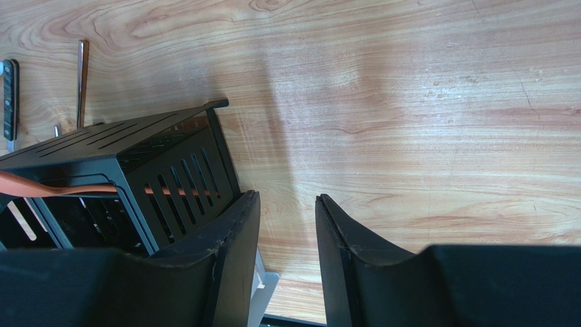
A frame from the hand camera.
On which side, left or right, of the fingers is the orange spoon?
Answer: left
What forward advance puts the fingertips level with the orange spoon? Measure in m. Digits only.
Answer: 0.011
